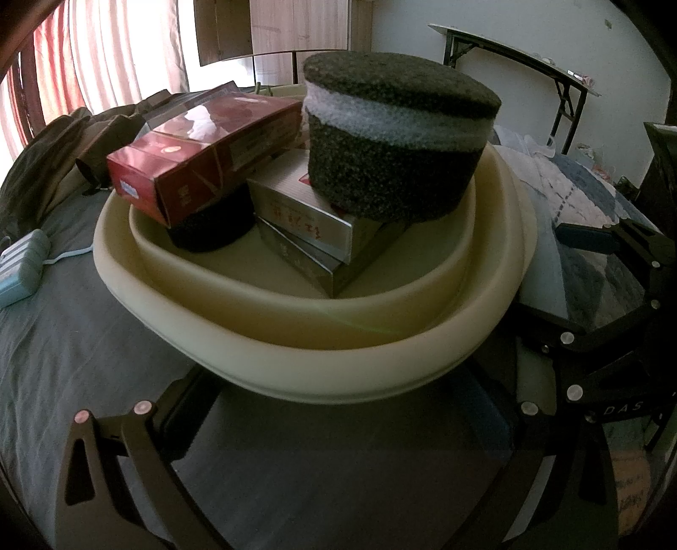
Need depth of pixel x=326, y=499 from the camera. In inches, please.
Looks like 3.0 inches.

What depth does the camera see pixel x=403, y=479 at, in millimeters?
The depth is 80 millimeters.

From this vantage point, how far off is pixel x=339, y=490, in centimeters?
Roughly 7.9 centimeters from the viewpoint.

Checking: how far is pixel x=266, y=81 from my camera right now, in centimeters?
About 134.4 centimeters.

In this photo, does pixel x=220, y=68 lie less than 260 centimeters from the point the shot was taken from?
Yes

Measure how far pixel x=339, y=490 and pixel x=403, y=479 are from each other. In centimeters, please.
Roughly 2.6 centimeters.

